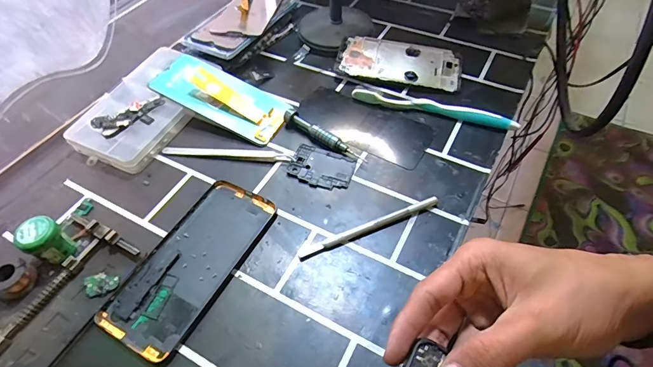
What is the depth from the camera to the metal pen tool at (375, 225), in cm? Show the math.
Edges: (298, 256), (438, 199)
Real size across the view ≈ 13.8 cm
Size in pixels = √((438 − 298)² + (256 − 199)²) = 151 px
Focal length ≈ 390 px
Depth = focal length × real size / size in pixels = 390 × 13.8 / 151 = 35.6 cm
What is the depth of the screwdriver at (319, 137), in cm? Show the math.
Edges: (286, 112), (363, 160)
Real size across the view ≈ 9.9 cm
Size in pixels = √((363 − 286)² + (160 − 112)²) = 91 px
Depth = focal length × real size / size in pixels = 390 × 9.9 / 91 = 42.4 cm
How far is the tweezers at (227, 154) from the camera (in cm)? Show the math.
Edges: (163, 149), (293, 157)
Real size across the view ≈ 14.0 cm
Size in pixels = √((293 − 163)² + (157 − 149)²) = 130 px
Depth = focal length × real size / size in pixels = 390 × 14.0 / 130 = 42.0 cm
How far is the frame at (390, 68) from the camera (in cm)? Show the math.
Edges: (338, 53), (461, 73)
Real size across the view ≈ 15.7 cm
Size in pixels = √((461 − 338)² + (73 − 53)²) = 125 px
Depth = focal length × real size / size in pixels = 390 × 15.7 / 125 = 49.0 cm
